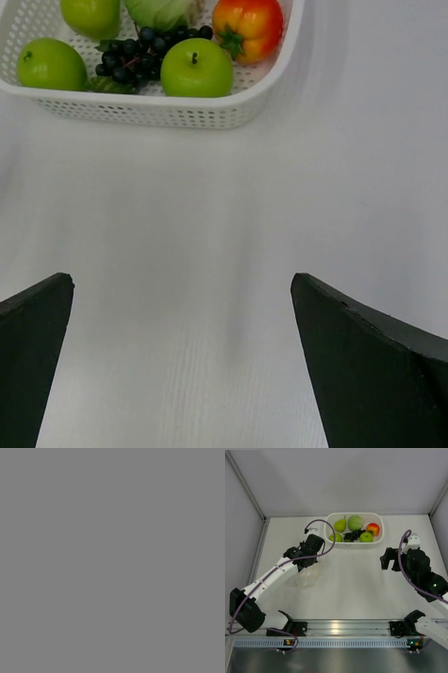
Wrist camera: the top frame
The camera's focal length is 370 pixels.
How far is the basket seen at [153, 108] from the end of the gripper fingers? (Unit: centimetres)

around 29.0 cm

